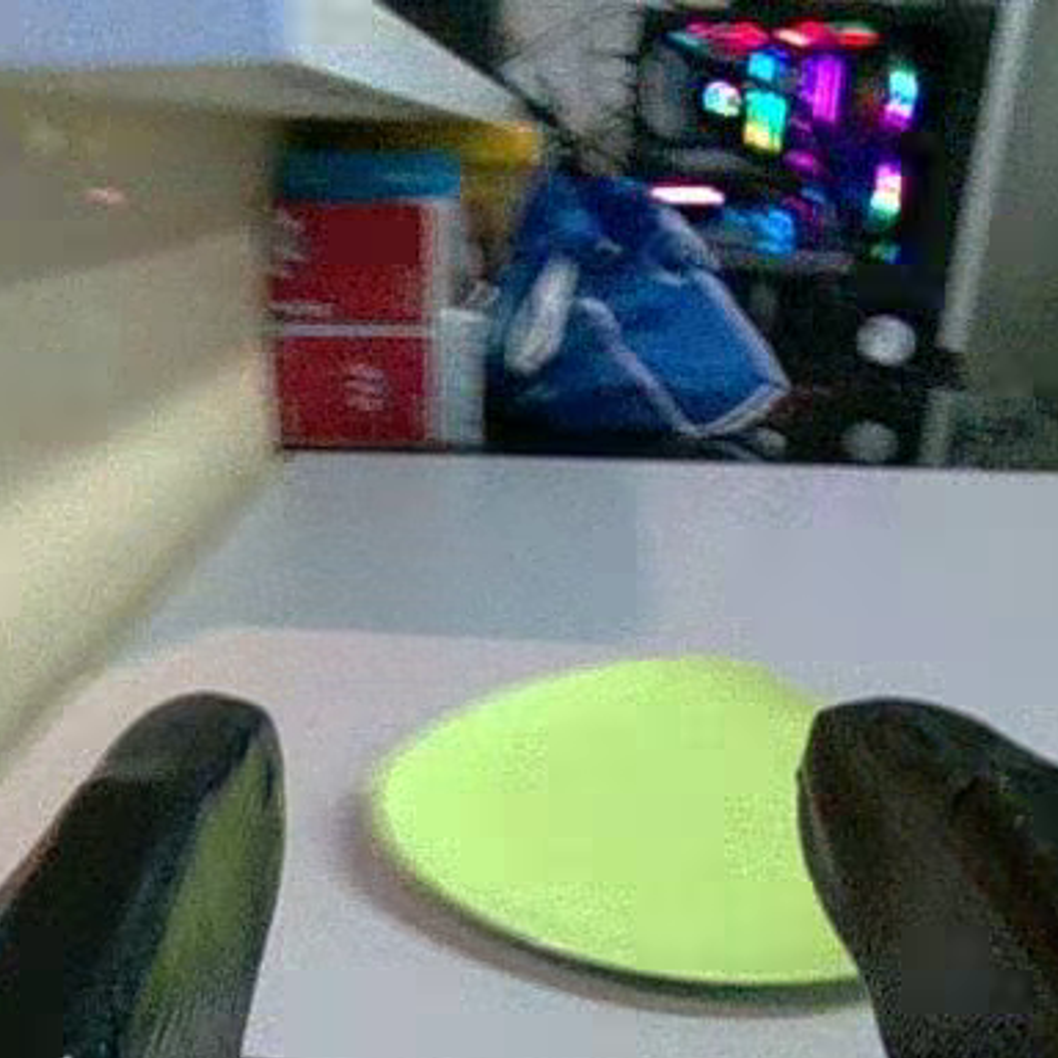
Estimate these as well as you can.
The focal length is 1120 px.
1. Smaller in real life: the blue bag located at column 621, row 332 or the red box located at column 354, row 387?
The red box
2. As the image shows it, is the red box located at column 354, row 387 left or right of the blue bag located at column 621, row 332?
Left
